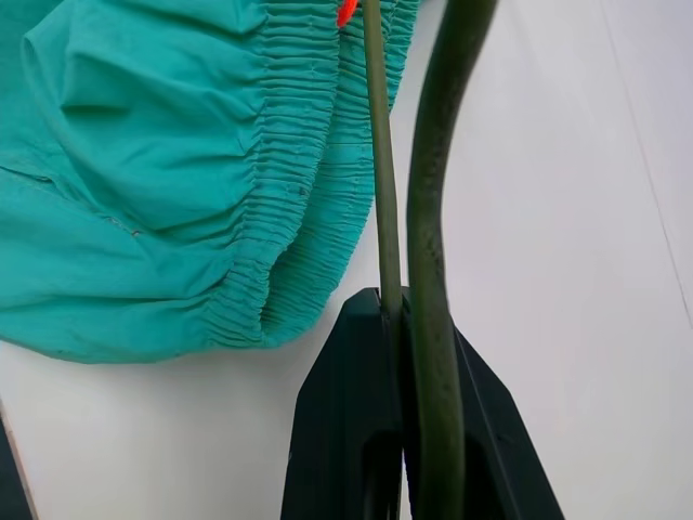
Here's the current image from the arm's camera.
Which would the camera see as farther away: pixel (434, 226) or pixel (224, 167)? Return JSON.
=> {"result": "pixel (224, 167)"}
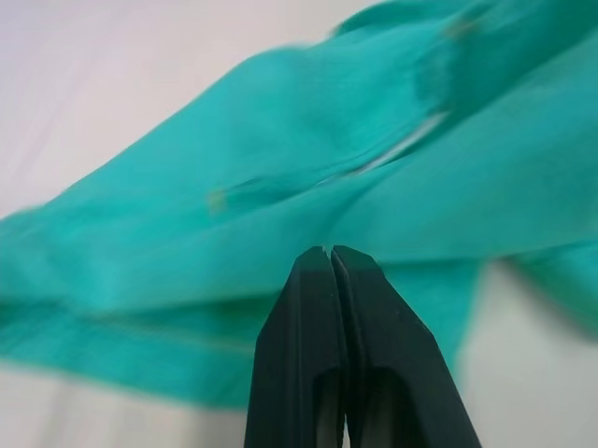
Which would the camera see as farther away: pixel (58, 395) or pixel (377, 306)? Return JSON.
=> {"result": "pixel (58, 395)"}
